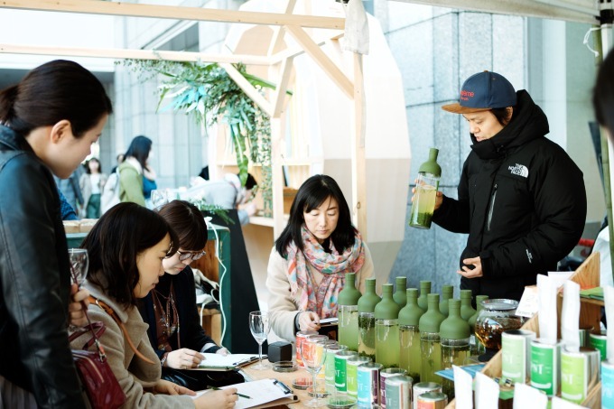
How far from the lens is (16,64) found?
14.5m

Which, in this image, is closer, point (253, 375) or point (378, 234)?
point (253, 375)

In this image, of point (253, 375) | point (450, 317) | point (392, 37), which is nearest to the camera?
point (450, 317)

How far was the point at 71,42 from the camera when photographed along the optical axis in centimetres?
1434

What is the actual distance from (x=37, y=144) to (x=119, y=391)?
0.64m

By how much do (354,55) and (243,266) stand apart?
5.37ft

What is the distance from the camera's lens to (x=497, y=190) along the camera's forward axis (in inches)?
117

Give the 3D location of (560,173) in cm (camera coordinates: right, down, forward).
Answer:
(101, -12, 284)

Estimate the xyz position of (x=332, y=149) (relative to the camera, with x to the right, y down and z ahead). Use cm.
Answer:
(19, -41, 523)

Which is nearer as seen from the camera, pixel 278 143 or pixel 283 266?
pixel 283 266

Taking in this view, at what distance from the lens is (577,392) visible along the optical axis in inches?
59.1

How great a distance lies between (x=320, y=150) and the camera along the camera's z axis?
5.21m

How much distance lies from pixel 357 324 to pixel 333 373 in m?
0.25

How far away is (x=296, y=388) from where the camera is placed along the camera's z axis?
2.32m

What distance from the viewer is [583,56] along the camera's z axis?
5.39 metres

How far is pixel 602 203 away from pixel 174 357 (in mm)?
3885

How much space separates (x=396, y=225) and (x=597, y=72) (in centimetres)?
474

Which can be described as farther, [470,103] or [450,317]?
[470,103]

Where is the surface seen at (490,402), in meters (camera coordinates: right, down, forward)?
(0.39, 0.42, 1.51)

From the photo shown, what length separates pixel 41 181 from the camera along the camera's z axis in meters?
1.60

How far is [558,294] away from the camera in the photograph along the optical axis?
5.50ft

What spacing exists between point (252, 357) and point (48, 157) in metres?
1.29

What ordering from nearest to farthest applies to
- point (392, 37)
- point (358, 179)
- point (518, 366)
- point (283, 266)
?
point (518, 366)
point (283, 266)
point (358, 179)
point (392, 37)
